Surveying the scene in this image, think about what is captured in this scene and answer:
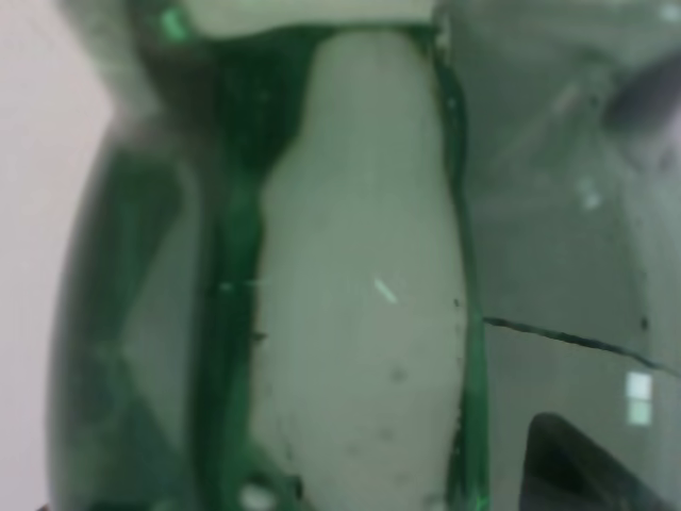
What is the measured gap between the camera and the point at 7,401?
0.213 meters

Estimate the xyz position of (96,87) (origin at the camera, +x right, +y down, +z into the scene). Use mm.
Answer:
(-80, -55, 213)

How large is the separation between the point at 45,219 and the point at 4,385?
0.180 ft

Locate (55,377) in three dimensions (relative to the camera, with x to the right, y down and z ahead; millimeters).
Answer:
(-98, 41, 223)

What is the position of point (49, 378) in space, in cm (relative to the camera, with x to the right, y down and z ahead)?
(-10.0, 4.2, 22.4)

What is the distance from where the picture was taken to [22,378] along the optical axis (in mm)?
216

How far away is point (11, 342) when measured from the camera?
0.687 feet

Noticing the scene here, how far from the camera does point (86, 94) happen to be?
0.210 m

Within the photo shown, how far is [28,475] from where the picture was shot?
0.225 m

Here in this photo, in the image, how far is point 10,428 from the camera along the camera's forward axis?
215 millimetres

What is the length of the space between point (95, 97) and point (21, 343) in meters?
0.084

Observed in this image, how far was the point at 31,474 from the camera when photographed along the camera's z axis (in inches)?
8.88

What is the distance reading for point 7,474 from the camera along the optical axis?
8.56 inches

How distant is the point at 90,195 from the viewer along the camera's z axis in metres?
0.221
